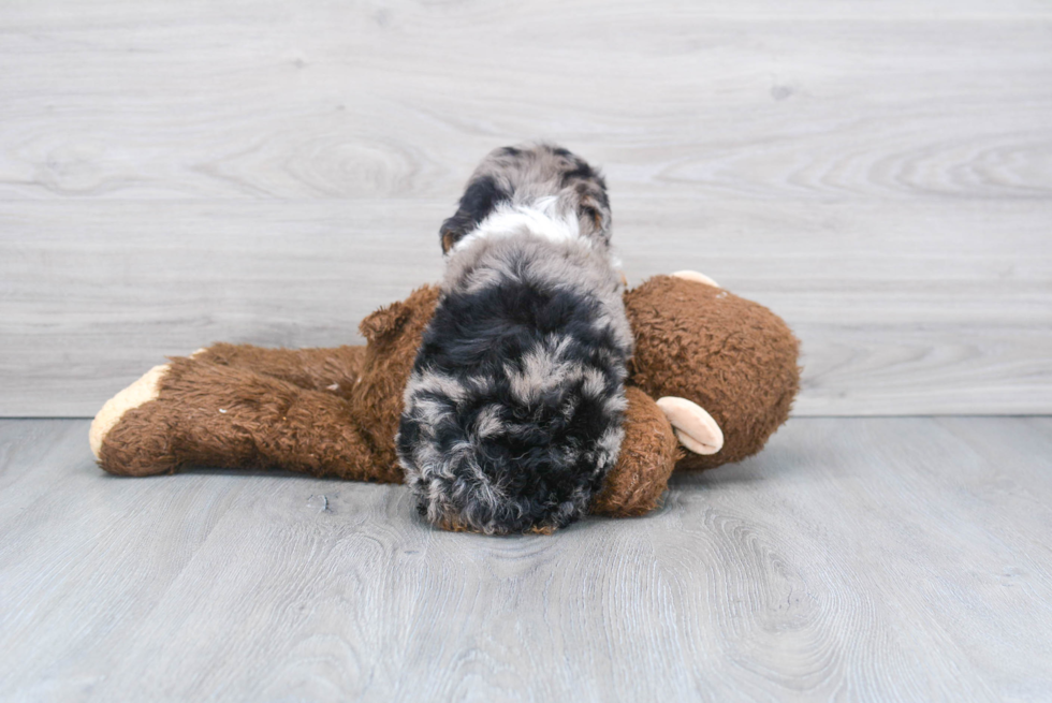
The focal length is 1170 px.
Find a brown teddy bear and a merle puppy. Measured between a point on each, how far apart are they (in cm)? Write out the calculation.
Brown teddy bear: pixel (364, 395), depth: about 83.6 cm
Merle puppy: pixel (519, 351), depth: about 73.1 cm
Difference in the image plane: about 11.6 cm
Depth difference = 83.6 - 73.1 = 10.5 cm
Total distance = sqrt(difference in the image plane^2 + depth difference^2) = sqrt(11.6^2 + 10.5^2) = 15.6 cm
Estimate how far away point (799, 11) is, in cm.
98.2
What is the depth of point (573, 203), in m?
0.799
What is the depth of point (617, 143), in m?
0.989
